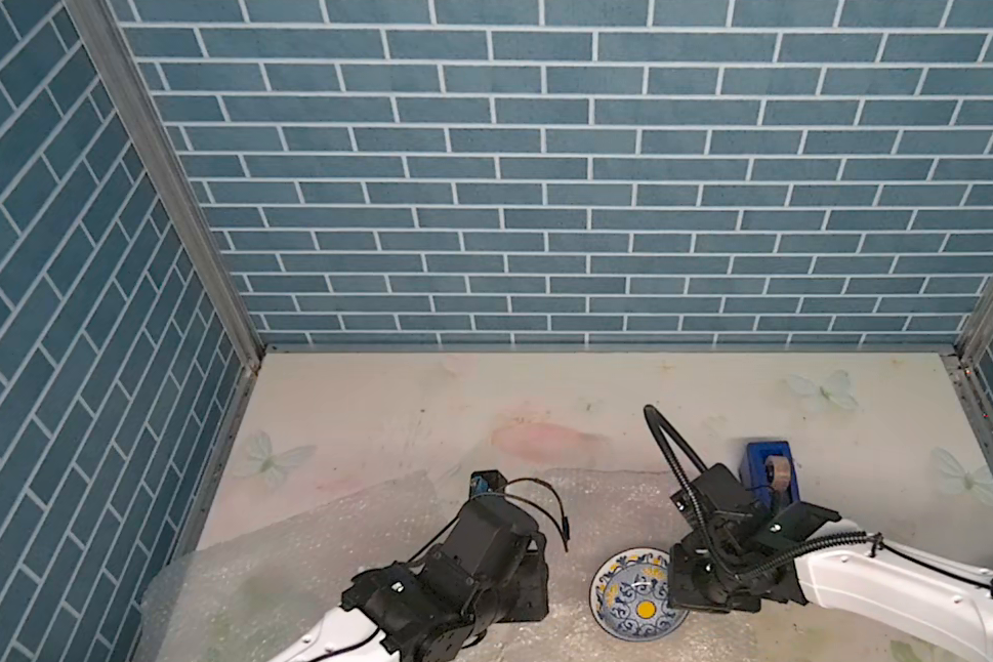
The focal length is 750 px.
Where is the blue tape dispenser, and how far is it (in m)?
(757, 453), 1.025 m
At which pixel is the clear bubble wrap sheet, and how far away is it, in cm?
(255, 566), 98.1 cm
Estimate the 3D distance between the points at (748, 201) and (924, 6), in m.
0.305
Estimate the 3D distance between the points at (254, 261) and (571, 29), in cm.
58.4
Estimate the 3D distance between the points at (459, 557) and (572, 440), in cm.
52.3
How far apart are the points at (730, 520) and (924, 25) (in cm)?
63.4
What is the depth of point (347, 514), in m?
1.031
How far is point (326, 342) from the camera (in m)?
1.273
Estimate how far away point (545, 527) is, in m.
0.650
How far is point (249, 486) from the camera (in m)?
1.074
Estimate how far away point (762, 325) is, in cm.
124.4
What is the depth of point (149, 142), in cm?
96.3
